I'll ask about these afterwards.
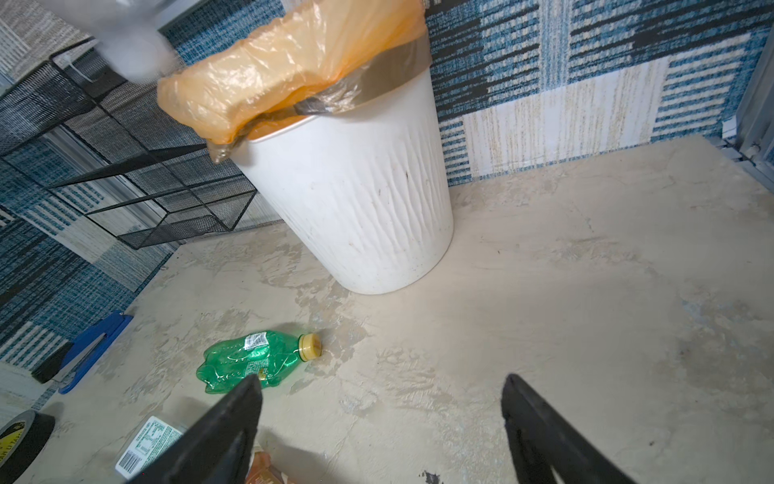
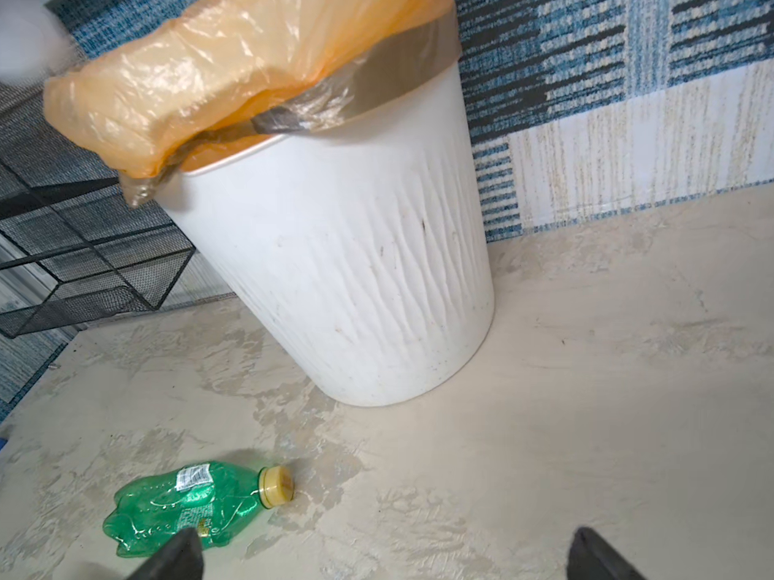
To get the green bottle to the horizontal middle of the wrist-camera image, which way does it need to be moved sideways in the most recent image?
Right
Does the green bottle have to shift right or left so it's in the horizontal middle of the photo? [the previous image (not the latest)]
Right
